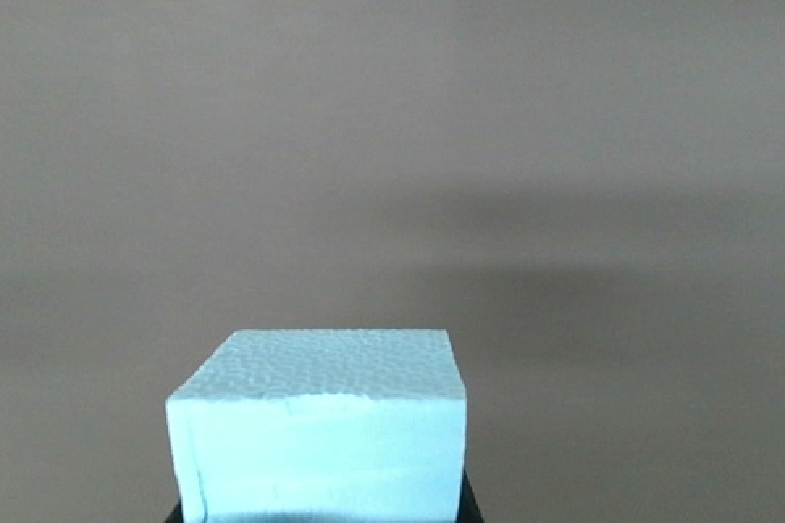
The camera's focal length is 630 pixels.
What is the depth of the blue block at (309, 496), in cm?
12.8
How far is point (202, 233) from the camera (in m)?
0.439
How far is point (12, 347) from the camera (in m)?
0.470
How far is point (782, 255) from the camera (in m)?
0.435
